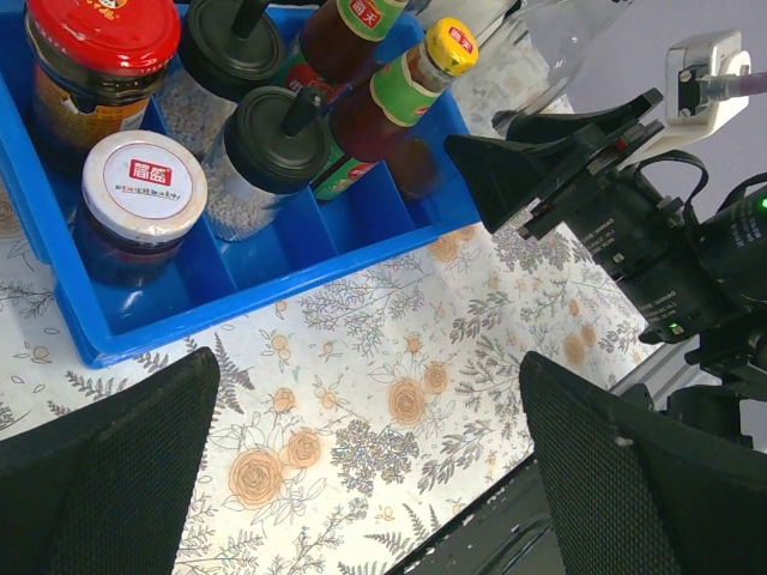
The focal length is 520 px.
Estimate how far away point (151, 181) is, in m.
0.270
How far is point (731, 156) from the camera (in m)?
0.701
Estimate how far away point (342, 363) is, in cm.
42.4
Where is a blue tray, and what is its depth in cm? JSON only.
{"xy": [324, 242], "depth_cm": 37.8}
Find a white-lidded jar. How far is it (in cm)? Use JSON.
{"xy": [144, 179], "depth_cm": 26.9}
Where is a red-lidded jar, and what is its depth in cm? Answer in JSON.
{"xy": [101, 41], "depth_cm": 23.3}
